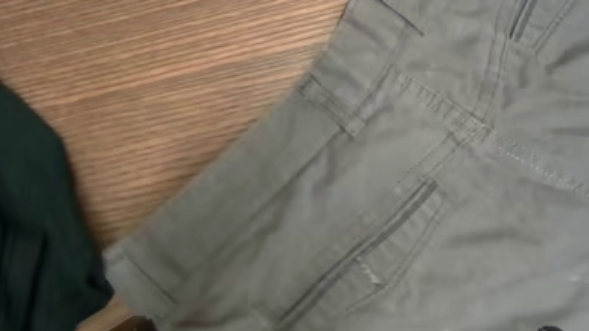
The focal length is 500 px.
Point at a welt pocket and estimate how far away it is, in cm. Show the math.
Pixel: (364, 272)
Opposite edges: (276, 330), (439, 210)
Span in the image = sqrt((439 - 276)**2 + (330 - 210)**2) = 202 px
Actual span ~ 12.6 cm
Distance = focal length * actual span / span in the image = 500 * 12.6 / 202 = 31.2 cm
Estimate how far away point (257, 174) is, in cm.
30.6
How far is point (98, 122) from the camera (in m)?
0.300
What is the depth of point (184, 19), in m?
0.306
